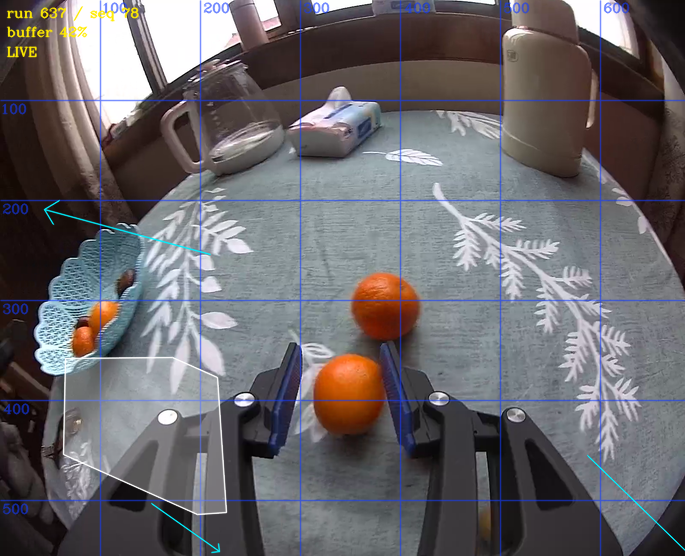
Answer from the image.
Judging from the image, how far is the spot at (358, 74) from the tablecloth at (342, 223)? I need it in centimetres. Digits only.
42.8

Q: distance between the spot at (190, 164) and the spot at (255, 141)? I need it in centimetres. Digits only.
11.8

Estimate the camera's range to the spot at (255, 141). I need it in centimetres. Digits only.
37.7

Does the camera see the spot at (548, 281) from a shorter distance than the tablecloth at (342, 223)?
yes

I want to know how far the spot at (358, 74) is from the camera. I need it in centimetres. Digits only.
42.3

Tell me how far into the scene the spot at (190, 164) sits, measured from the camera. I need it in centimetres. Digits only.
35.6

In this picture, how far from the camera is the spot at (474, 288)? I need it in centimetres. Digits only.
15.9

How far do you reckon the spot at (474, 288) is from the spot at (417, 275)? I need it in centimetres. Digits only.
4.1

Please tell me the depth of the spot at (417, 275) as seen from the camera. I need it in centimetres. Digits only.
17.7

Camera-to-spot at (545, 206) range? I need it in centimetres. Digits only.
18.9

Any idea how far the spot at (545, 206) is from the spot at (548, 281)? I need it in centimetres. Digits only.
9.8

